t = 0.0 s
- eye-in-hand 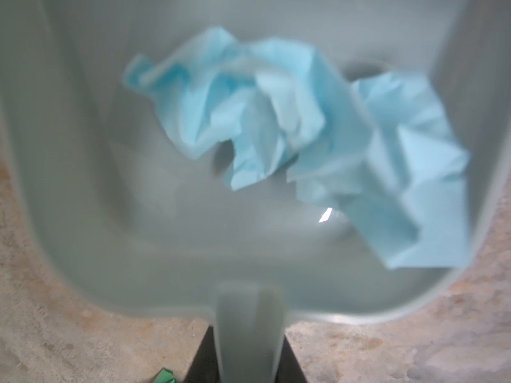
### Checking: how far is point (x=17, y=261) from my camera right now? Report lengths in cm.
9.1 cm.

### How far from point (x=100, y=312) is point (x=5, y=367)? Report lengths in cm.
9.3 cm.

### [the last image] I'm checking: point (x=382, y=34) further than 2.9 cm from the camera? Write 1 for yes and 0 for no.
1

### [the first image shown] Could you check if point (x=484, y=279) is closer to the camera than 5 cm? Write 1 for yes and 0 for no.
0

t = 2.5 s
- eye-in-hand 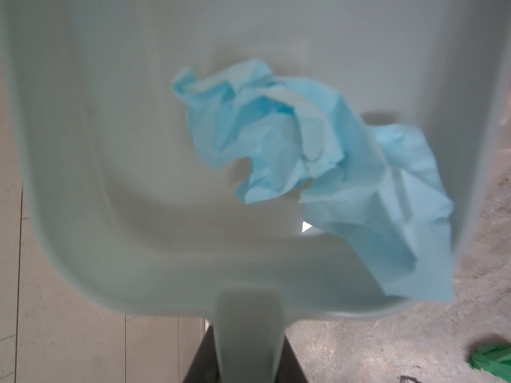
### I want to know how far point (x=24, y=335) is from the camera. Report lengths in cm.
21.3 cm.

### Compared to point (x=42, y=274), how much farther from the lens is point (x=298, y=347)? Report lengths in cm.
14.3 cm.

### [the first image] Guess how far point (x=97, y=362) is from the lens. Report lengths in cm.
12.0 cm.

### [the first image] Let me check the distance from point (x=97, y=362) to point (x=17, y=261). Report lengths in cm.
7.5 cm.

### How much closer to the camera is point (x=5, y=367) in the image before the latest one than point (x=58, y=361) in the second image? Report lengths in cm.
11.5 cm.

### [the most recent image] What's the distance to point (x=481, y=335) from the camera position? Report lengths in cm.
30.7 cm.

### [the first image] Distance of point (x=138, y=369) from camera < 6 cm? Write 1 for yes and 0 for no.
0

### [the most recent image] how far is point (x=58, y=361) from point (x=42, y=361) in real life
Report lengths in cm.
1.8 cm.

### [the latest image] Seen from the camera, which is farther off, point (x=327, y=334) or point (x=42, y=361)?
Point (x=327, y=334).

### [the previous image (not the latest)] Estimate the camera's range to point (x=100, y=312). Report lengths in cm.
10.4 cm.

